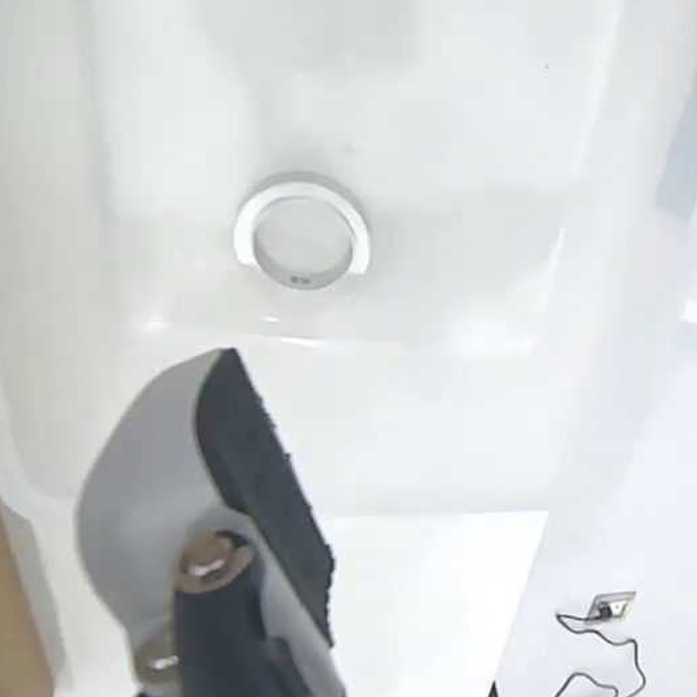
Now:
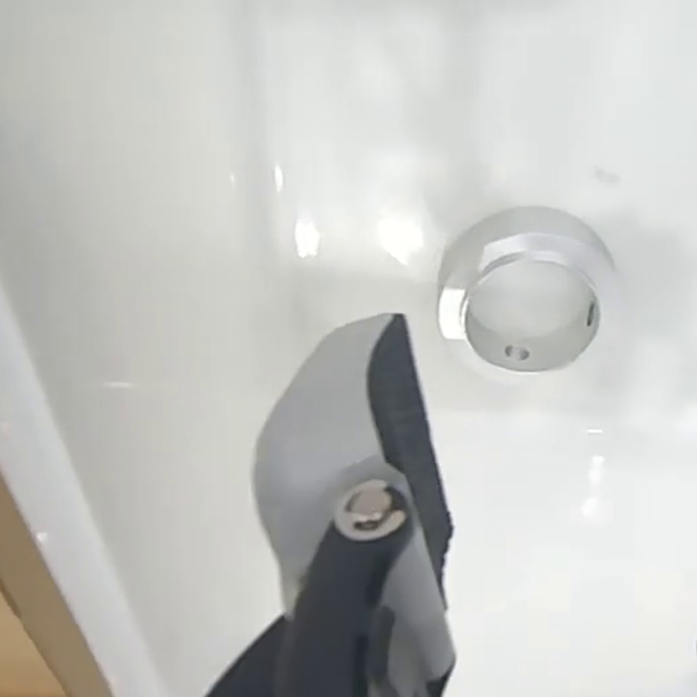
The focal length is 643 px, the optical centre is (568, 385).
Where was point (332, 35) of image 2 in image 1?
[150, 54]
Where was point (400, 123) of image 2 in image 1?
[201, 112]
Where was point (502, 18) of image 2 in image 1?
[263, 44]
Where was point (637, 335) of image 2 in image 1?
[393, 269]
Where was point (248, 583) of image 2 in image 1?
hidden
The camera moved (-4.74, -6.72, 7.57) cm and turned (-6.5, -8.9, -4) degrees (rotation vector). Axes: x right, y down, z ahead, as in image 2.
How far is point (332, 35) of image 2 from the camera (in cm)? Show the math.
Same point in image 1: (150, 54)
Lens distortion: too large to triangulate
Depth ≈ 13.2 cm
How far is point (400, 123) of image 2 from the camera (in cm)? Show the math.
Same point in image 1: (201, 112)
Lens distortion: too large to triangulate
Depth ≈ 14.6 cm
